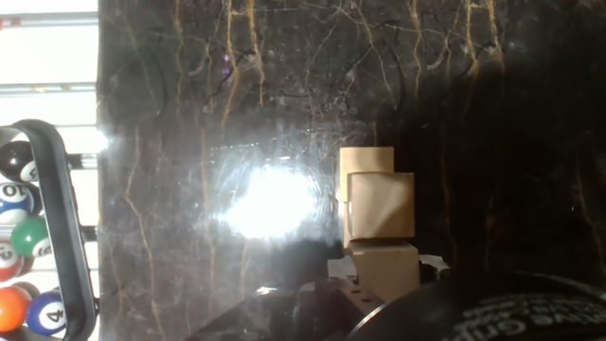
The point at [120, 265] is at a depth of 0.264 meters.
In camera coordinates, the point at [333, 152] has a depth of 0.262 meters.
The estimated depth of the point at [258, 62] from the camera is 0.265 meters.
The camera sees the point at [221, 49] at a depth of 0.266 meters.
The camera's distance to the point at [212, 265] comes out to 0.262 meters.
